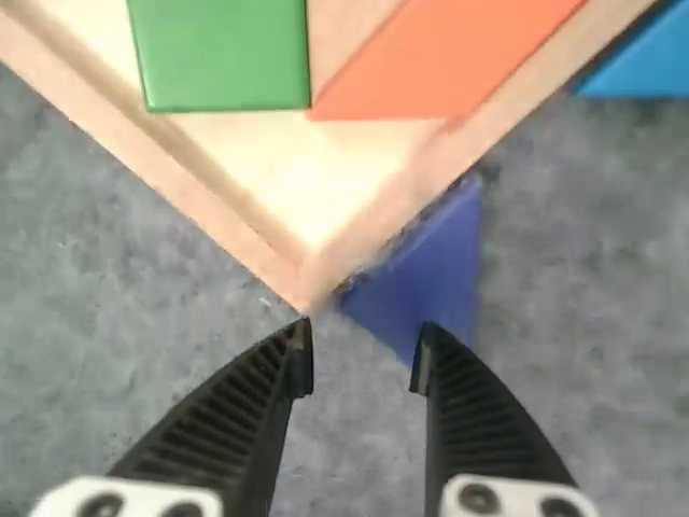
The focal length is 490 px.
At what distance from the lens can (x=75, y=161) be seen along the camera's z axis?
0.389ft

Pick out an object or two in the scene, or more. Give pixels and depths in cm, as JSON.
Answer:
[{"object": "dark blue triangle", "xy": [424, 270], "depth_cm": 11.9}]

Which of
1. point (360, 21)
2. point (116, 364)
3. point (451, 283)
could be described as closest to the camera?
point (360, 21)

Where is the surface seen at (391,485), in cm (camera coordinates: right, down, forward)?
(1.7, 7.5, 15.9)

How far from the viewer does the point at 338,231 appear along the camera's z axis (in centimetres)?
12.1

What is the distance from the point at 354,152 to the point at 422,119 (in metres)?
0.017

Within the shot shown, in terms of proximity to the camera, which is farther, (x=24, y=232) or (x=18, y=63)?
(x=24, y=232)

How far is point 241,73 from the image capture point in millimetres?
100

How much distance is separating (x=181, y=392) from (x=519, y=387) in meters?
0.099

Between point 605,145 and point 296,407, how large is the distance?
109 millimetres

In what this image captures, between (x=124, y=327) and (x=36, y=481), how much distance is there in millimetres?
69

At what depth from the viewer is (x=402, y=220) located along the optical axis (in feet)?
0.376

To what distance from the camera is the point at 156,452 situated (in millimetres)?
83

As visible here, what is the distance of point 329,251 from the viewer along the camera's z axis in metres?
0.118

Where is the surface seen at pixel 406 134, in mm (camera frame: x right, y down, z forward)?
(16, -27, 113)

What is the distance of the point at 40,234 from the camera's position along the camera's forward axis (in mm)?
126

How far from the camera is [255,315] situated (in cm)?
13.5

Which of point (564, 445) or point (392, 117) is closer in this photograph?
point (392, 117)
